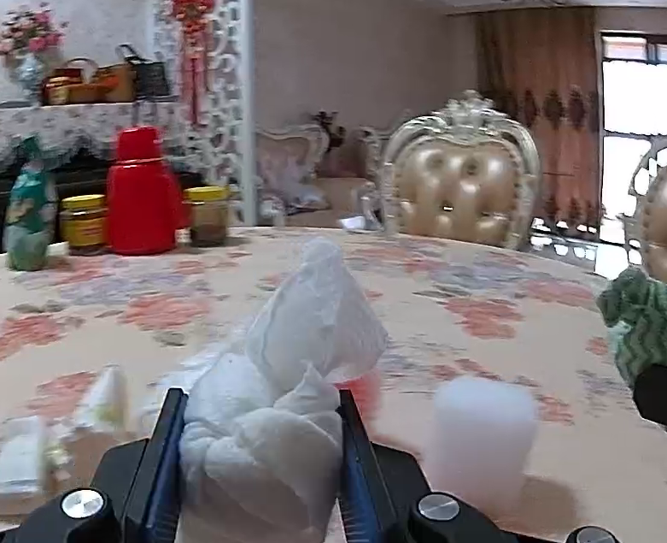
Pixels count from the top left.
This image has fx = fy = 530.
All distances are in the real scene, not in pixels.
A straight line from the spot at (448, 11) to the spot at (488, 330) would be 580 centimetres long.
A straight line from the spot at (26, 85) to the spot at (646, 498) would be 295 centimetres long.
A straight line from the spot at (419, 245) to the spot at (281, 126) would be 311 centimetres long.
